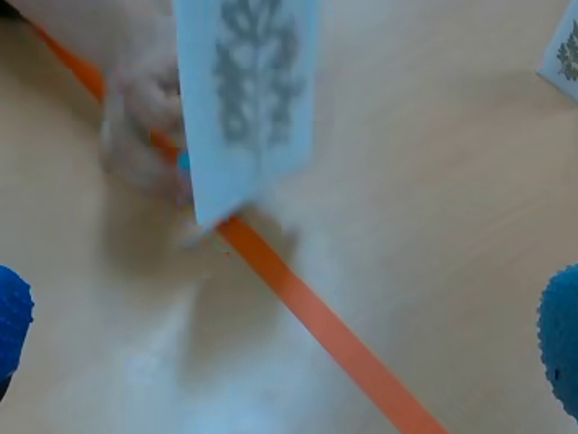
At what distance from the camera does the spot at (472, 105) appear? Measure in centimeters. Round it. The range from the camera to the spot at (472, 105) is 53cm.
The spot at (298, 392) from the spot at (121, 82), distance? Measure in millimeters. Between the spot at (298, 392) and the spot at (121, 82), the distance is 219mm.
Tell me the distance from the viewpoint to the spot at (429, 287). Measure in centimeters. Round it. The camera is separated from the spot at (429, 287) by 39cm.
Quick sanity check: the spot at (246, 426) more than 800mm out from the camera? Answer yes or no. no
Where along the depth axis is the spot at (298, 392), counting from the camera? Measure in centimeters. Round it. From the lens, the spot at (298, 392) is about 34cm away.
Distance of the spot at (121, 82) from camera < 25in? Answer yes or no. yes
